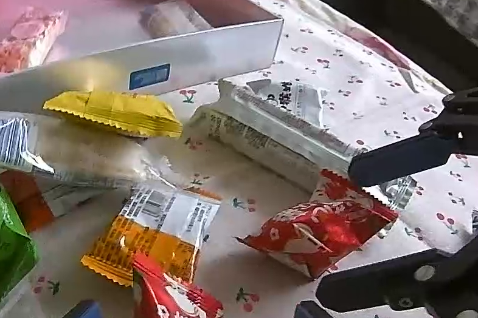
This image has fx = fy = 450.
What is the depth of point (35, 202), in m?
0.220
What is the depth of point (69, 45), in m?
0.360
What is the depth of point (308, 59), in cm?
39.2
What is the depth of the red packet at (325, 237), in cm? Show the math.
Actual size ≈ 3.3 cm
Endpoints: (299, 204), (342, 258)
Size in the image = sqrt((342 - 299)^2 + (258 - 204)^2) = 69 px
Depth = focal length * actual size / size in the image = 450 * 3.3 / 69 = 21.5 cm
